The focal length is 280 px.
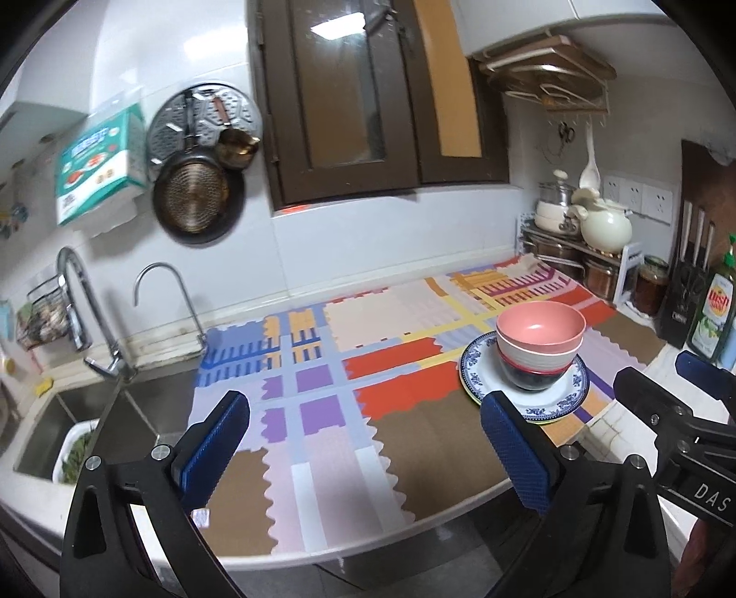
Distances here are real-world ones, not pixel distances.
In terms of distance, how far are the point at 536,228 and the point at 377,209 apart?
0.49 m

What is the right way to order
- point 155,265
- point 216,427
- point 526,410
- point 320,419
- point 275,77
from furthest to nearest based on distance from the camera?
point 275,77, point 155,265, point 320,419, point 526,410, point 216,427

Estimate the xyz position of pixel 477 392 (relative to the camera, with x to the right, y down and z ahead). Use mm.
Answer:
(156, 110, 359)

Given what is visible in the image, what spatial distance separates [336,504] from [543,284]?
726 mm

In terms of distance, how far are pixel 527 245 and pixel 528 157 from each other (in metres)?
0.29

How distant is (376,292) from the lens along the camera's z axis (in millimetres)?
711

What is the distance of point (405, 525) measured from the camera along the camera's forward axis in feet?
0.77

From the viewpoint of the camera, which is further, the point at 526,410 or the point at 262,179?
the point at 262,179

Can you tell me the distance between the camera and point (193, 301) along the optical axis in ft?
2.00

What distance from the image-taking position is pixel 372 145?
60.7 centimetres

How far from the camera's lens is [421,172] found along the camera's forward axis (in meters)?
0.70

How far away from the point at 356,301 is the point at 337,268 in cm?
9.6

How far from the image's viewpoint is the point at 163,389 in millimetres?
495

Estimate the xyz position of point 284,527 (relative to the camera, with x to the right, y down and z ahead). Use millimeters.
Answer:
(-90, 240, 239)

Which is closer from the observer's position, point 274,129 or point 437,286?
point 274,129

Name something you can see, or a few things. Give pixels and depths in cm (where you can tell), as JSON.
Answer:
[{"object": "bench", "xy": [465, 464], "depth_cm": 29.0}, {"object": "pink bowl", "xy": [540, 328], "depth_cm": 35.7}, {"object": "dark bowl", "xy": [529, 377], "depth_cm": 31.1}, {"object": "sink", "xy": [64, 428]}, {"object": "blue-patterned plate", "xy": [570, 391], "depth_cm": 32.2}]

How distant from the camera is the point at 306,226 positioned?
2.041 feet

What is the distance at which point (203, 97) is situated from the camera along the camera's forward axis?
40.2cm
